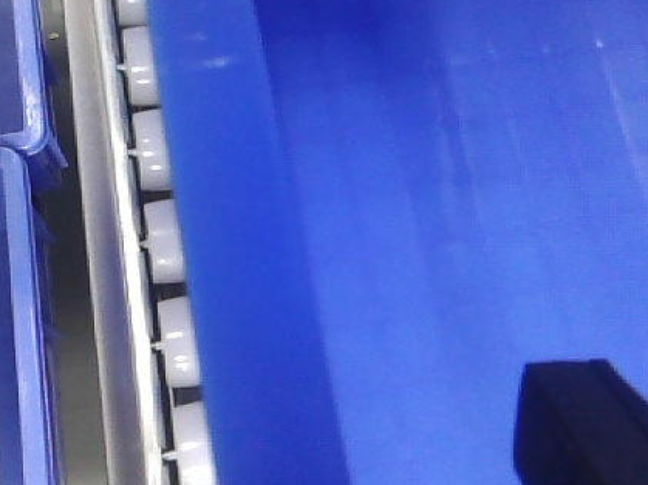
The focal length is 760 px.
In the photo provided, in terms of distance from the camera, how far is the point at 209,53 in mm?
142

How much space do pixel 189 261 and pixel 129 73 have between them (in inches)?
7.96

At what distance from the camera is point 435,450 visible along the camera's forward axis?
26.2 centimetres

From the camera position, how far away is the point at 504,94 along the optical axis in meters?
0.29

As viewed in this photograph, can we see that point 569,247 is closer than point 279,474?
No

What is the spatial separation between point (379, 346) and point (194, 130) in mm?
146

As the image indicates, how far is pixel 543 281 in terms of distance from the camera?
0.901 ft

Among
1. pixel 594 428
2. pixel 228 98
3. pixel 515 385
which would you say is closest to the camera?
pixel 594 428

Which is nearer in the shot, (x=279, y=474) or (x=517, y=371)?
(x=279, y=474)

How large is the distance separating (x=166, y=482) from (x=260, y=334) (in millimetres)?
178

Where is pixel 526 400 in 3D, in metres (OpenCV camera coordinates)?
(0.028, 0.022, 0.113)

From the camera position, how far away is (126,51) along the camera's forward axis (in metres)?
0.32

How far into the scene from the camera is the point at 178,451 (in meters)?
0.29

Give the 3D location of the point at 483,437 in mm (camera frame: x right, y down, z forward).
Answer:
(51, 63, 263)

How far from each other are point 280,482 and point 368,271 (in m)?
0.15

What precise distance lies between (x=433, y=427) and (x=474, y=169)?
91 mm

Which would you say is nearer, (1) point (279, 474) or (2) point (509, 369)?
(1) point (279, 474)

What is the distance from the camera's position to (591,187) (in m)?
0.29

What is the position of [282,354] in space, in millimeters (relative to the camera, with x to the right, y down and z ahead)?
(-7, 19, 130)

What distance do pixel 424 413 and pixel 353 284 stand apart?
0.05 m

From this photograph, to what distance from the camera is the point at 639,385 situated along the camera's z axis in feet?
0.89

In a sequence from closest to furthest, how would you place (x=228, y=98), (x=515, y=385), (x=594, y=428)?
1. (x=594, y=428)
2. (x=228, y=98)
3. (x=515, y=385)

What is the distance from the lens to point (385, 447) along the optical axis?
10.32 inches
